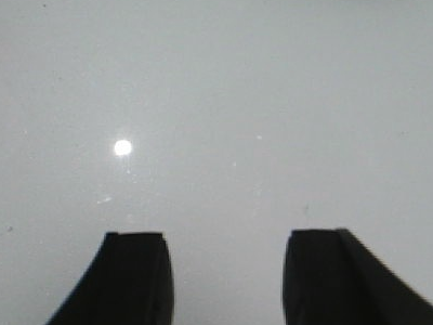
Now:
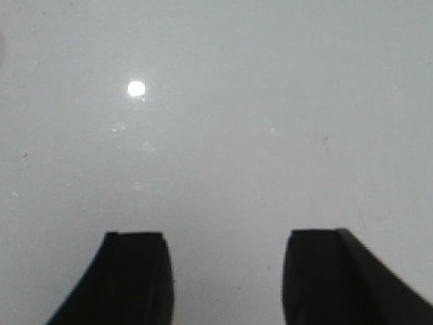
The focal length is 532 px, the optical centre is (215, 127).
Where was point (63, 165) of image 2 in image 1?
[50, 238]
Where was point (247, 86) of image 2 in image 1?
[231, 155]
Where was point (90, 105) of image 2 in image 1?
[78, 177]
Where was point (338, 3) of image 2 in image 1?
[316, 74]
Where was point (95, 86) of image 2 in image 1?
[83, 158]
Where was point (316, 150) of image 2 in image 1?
[299, 217]
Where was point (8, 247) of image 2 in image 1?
out of view
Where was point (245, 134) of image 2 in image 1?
[229, 203]
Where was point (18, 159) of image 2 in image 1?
[6, 234]
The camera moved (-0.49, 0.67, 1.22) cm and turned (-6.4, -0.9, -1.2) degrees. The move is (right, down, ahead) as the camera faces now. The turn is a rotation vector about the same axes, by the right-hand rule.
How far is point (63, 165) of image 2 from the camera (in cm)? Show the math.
Same point in image 1: (50, 238)
Lens distortion: small
Corrected for the turn = (50, 238) rotated by (6.4, 0.9, 1.2) degrees = (60, 173)
Shift in y = 173 − 165 = 8 px, too small to triangulate
Depth ≈ 34.7 cm
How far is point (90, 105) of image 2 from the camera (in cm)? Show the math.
Same point in image 1: (78, 177)
Lens distortion: small
Corrected for the turn = (78, 177) rotated by (6.4, 0.9, 1.2) degrees = (87, 115)
Shift in y = 115 − 105 = 10 px
Pixels from centre = 115 − 127 = -12 px
Depth = (focal length × move down − pixels from centre × move ahead) ÷ shift = (532 × 0.67 − (-12) × 1.22) ÷ 10 = (356.44 − (-14.64)) ÷ 10 = 371.08 ÷ 10 = 37.1 cm
